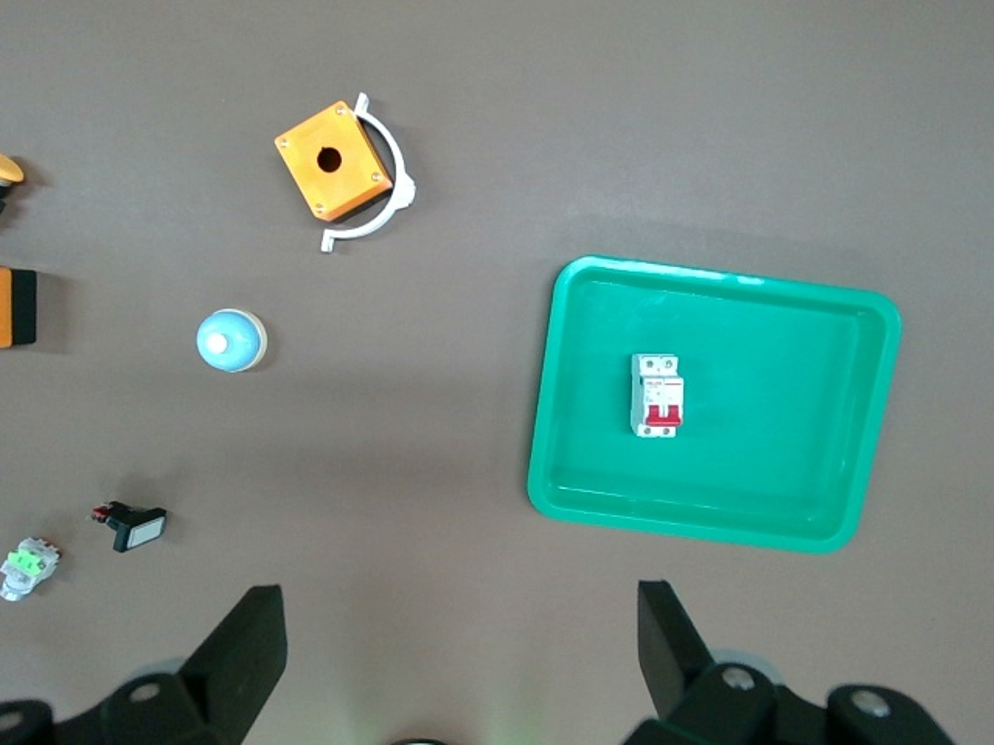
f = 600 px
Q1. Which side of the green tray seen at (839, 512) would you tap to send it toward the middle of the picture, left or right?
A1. right

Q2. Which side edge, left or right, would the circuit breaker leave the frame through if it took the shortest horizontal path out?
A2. right

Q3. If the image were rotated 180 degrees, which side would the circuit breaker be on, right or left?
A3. left

